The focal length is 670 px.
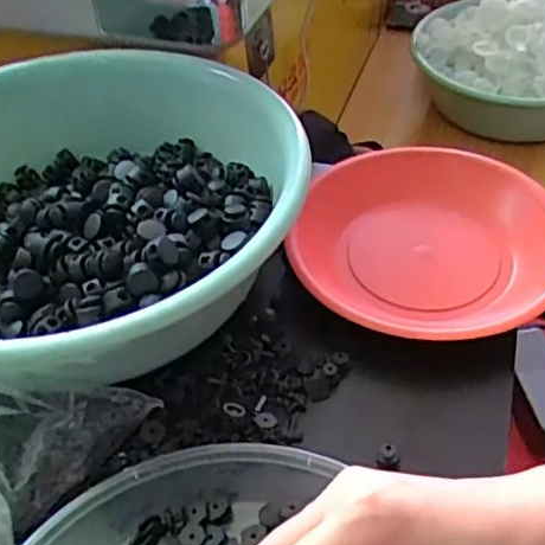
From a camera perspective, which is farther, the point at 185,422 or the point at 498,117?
the point at 498,117

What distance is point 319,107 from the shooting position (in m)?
1.571

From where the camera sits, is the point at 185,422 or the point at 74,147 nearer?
the point at 185,422

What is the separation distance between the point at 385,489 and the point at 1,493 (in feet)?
0.711

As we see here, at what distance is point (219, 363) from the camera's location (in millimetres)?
421

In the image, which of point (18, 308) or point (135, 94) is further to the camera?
point (135, 94)

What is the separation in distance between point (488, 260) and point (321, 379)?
15.9 centimetres

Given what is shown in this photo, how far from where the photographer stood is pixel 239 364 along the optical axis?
0.420m

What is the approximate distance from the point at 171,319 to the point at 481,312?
0.218 m

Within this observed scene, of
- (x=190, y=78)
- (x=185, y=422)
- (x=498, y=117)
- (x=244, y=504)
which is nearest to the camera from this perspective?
(x=244, y=504)

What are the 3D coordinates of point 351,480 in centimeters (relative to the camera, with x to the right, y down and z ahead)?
(3.1, 8.1, 25.8)

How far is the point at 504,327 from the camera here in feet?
1.343

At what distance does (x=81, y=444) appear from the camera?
0.374m

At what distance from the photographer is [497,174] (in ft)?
1.683

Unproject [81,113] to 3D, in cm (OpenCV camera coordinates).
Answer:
(-15.2, -12.7, 54.0)

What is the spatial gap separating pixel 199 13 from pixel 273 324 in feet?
0.822

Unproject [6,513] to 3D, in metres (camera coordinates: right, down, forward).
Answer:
(-0.137, 0.125, 0.347)

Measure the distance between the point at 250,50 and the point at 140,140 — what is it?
0.505 feet

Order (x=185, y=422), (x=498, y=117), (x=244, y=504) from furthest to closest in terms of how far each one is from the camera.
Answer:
(x=498, y=117) → (x=185, y=422) → (x=244, y=504)

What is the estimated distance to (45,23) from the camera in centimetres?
58.2

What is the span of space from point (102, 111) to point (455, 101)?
0.552 meters

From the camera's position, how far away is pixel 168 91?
534 millimetres

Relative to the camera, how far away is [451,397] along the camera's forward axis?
16.88 inches
